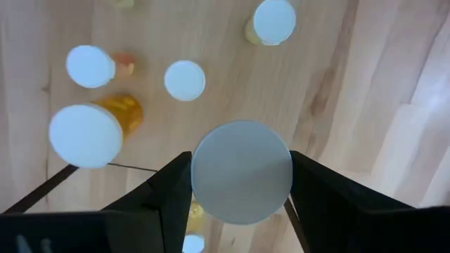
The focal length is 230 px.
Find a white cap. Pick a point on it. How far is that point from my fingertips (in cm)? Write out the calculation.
Where the fingertips would meet: pixel (245, 163), depth ≈ 10.9 cm
White cap: pixel (85, 131), depth ≈ 14.9 cm
Forward = object depth − fingertip depth = 14.9 − 10.9 = 4.0 cm
Right of the fingertips ≈ -10.1 cm
Down from the fingertips ≈ -1.4 cm
Total distance = √(forward² + right² + down²) = √(4.0² + (-10.1)² + (-1.4)²) = 11.0 cm
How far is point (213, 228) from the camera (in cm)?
30.4
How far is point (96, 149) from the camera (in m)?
0.15
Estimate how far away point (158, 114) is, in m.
0.21
